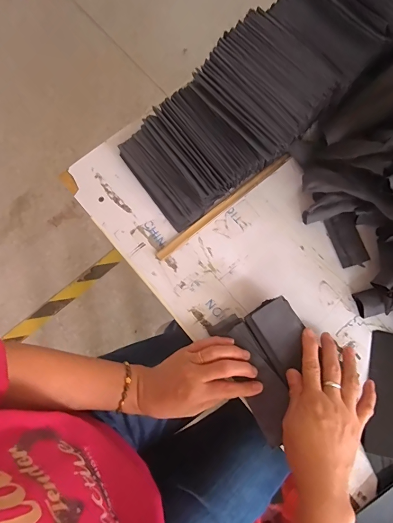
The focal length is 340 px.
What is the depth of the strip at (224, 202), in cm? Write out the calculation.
Edge pixels: (157, 259), (287, 155)
Actual size ≈ 24.0 cm
Apparent size = √((287 − 157)² + (259 − 155)²) = 166 px
Distance = focal length × actual size / apparent size = 340 × 24.0 / 166 = 49.2 cm
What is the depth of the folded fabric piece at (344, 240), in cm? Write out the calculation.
Edge pixels: (339, 214), (356, 265)
Actual size ≈ 7.5 cm
Apparent size = √((356 − 339)² + (265 − 214)²) = 54 px
Distance = focal length × actual size / apparent size = 340 × 7.5 / 54 = 47.2 cm
